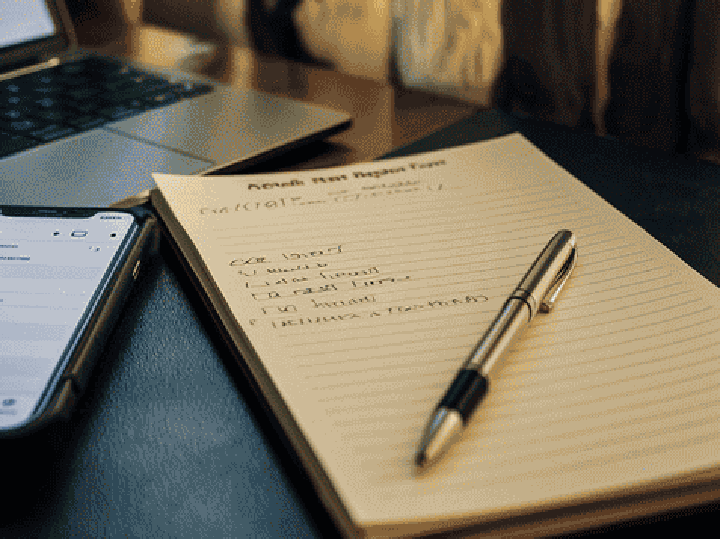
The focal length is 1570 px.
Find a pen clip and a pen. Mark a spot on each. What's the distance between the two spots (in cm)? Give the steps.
Pen clip: pixel (559, 281), depth ~ 52.8 cm
Pen: pixel (495, 344), depth ~ 48.3 cm
Offset in the image plane ~ 3.1 cm
Depth offset = 52.8 - 48.3 = 4.5 cm
Straight-line distance = sqrt(offset in the image plane**2 + depth offset**2) = sqrt(3.1**2 + 4.5**2) = 5.5 cm
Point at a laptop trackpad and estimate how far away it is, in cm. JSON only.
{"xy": [18, 184], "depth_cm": 64.5}
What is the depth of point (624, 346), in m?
0.493
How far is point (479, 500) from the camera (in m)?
0.427
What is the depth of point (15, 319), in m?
0.508
